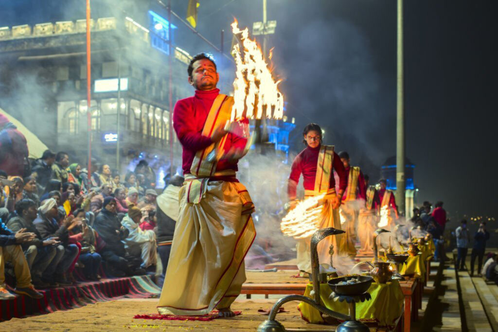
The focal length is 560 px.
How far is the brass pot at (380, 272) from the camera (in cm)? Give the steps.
Opposite edges: (382, 261), (382, 283)
Physical span ≈ 19.0 cm
Apparent span = 283 − 261 = 22 px
Depth = focal length × physical span ÷ apparent span = 560 × 19.0 ÷ 22 = 483.6 cm
